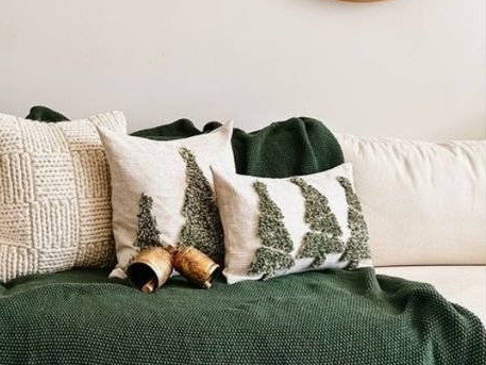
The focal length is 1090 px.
Input: Measure longest side of the pillow with embroidered tree at [290, 224].
Output: Around 0.40 m long.
